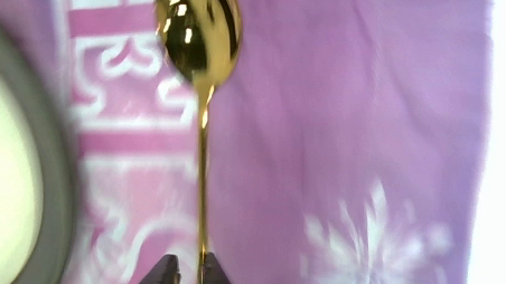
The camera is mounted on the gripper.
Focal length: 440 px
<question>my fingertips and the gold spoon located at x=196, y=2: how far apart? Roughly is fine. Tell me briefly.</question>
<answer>My estimate: 0.11 m.</answer>
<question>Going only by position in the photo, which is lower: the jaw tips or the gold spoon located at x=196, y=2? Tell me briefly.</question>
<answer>In the photo, the jaw tips appear lower than the gold spoon located at x=196, y=2.</answer>
